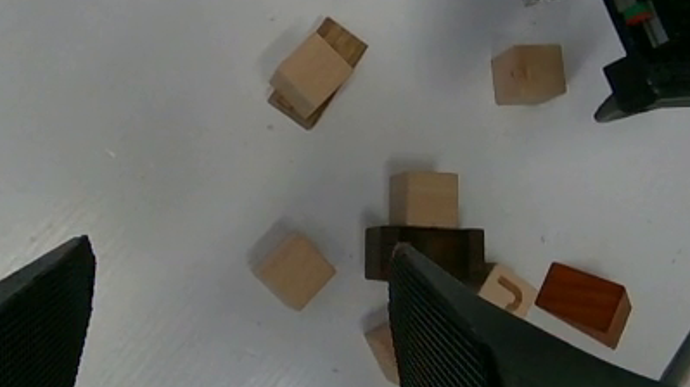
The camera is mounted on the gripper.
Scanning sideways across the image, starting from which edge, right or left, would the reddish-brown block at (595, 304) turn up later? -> Left.
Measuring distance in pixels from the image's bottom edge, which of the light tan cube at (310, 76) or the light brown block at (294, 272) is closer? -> The light brown block.
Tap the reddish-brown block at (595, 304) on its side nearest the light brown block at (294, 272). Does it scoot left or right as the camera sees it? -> Right.
